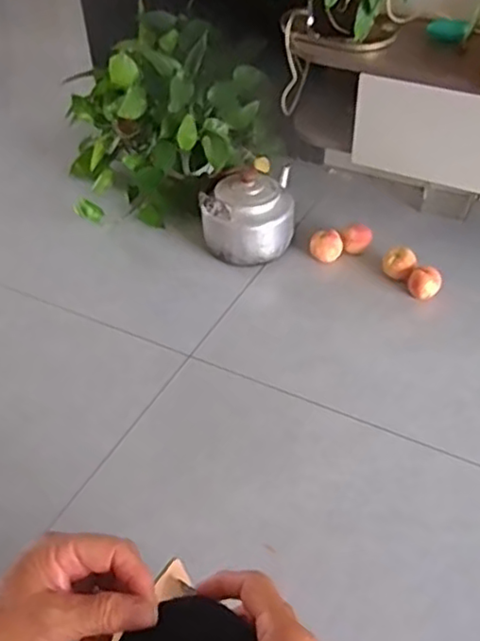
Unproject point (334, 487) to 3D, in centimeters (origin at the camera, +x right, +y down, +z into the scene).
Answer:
(15.2, 26.7, 99.7)

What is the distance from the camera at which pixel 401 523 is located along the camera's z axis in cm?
93.6

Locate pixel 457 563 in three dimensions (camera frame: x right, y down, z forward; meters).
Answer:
(0.313, 0.350, 0.888)

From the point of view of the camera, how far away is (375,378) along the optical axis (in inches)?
47.09

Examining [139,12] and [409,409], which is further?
[139,12]

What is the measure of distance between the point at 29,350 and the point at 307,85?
0.85 metres

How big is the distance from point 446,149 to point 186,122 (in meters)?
0.54

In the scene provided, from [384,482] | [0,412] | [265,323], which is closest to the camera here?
[384,482]

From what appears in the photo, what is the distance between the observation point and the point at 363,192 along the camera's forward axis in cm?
162.0

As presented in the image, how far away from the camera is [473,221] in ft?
4.94

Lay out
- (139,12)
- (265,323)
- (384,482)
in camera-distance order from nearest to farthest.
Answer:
1. (384,482)
2. (265,323)
3. (139,12)

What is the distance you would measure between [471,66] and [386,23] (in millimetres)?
211

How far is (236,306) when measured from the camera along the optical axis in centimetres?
131.3

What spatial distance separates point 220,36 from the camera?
62.90 inches

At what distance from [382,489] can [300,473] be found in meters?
0.13

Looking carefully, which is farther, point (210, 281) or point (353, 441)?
point (210, 281)

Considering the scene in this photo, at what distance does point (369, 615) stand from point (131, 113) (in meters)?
1.13

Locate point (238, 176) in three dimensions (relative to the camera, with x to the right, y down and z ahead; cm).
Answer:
(-0.2, -30.6, 140.0)

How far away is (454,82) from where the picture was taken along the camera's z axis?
4.014ft

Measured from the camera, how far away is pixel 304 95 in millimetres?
1503

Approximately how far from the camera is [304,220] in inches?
59.56

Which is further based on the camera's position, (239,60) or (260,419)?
(239,60)

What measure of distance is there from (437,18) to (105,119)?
763 millimetres
